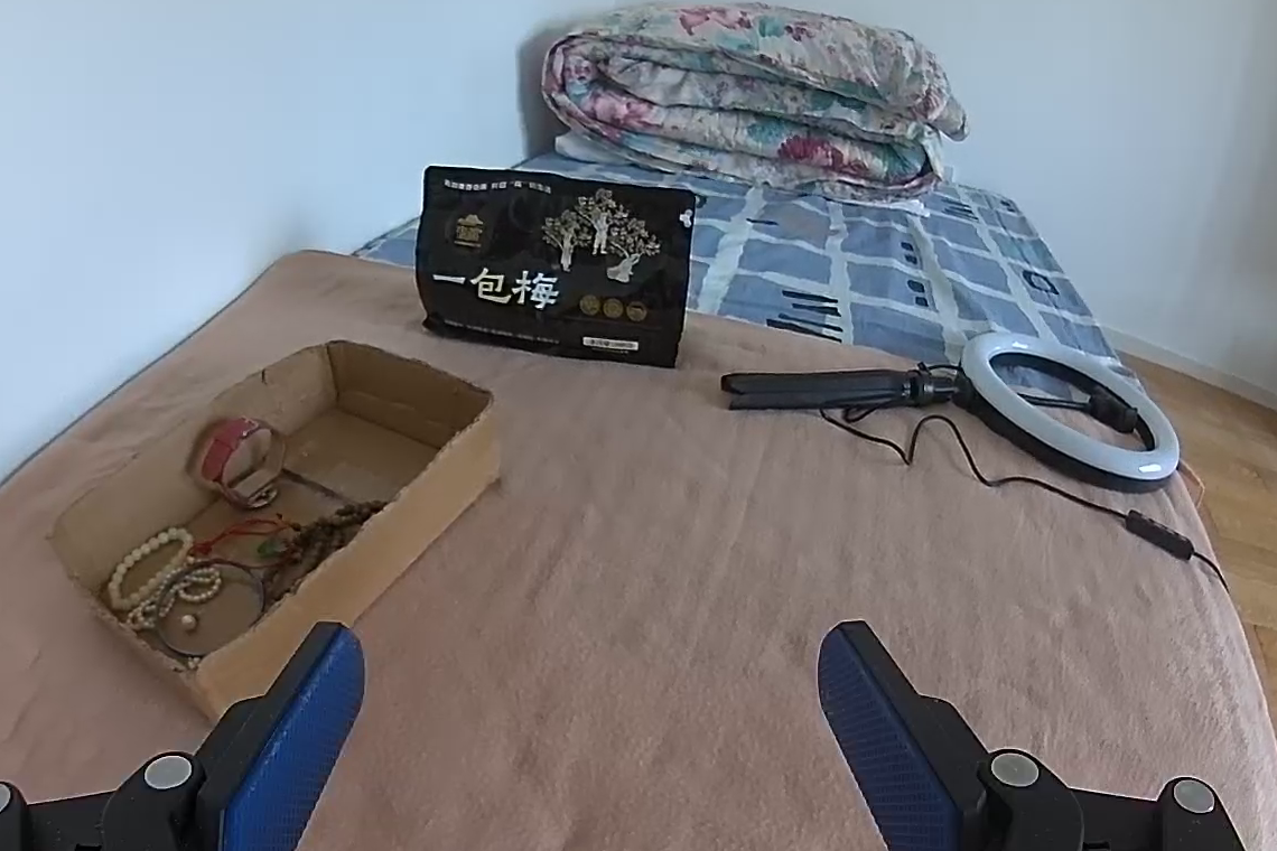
With fingers that open to 9.6 cm, is the black pouch narrow enough for the gripper to close around it? (yes/no)
No
Would the cardboard box at pixel (378, 424) have to shift to the right or to the left to be centred horizontally in the shot?
Right
Measured from the cardboard box at pixel (378, 424), is the black pouch up or down in the camera frame?
Up
